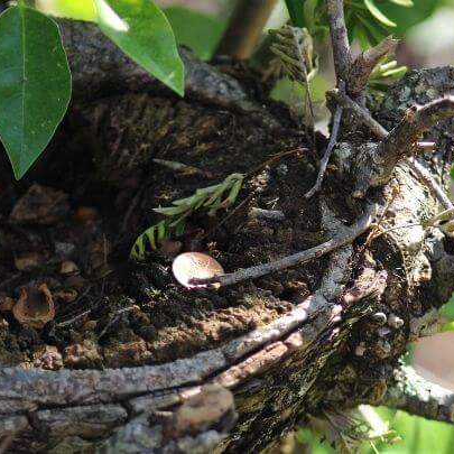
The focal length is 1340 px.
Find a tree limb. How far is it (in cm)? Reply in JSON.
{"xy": [419, 396], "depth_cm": 63.0}
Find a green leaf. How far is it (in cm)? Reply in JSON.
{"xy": [26, 82], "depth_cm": 53.7}
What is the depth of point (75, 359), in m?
0.53
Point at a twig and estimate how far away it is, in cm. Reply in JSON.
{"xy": [294, 258], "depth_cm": 56.5}
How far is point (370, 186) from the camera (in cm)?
58.9
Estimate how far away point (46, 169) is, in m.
0.69
